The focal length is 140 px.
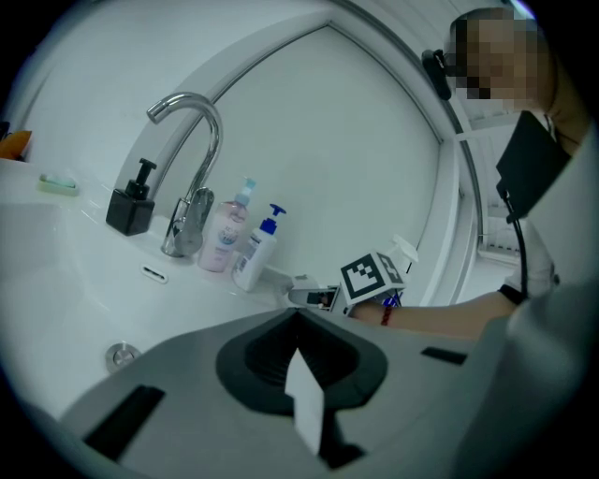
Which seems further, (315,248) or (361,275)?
(315,248)

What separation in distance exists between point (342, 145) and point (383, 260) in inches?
24.16

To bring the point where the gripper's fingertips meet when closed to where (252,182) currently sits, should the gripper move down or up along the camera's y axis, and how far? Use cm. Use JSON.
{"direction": "up", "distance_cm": 16.0}

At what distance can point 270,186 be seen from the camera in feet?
1.66

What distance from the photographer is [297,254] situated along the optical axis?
0.58m

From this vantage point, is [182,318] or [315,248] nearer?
[182,318]

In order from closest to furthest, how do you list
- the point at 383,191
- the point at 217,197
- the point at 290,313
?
the point at 290,313 → the point at 217,197 → the point at 383,191

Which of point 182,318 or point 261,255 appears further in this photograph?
point 261,255

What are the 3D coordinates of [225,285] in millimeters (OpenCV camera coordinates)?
(-132, 88, 236)

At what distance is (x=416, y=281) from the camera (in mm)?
858

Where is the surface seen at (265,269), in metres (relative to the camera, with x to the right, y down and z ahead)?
(-0.077, 0.077, 0.332)

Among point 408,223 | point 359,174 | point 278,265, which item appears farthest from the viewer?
point 408,223

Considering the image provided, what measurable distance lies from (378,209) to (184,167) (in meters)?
0.90

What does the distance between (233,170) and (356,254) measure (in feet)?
2.18

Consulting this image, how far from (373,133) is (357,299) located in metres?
0.89

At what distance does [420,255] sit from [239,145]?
1.36 m

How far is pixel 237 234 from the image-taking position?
25.4 cm

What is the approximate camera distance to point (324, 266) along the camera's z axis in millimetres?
637

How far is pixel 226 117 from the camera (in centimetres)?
40.3

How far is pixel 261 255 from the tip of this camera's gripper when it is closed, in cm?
16.1

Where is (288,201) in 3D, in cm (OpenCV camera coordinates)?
(-3.3, -14.2, 53.5)

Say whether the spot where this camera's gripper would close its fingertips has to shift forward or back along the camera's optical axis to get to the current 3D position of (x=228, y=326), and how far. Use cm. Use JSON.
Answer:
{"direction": "back", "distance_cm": 4.0}

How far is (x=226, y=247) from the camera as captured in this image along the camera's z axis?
0.25m

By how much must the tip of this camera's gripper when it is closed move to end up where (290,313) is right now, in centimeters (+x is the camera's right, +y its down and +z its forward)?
(-1.3, 0.2, -1.4)

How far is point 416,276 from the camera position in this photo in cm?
87.1

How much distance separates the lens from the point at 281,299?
11.43 inches

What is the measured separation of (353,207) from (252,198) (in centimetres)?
45.8
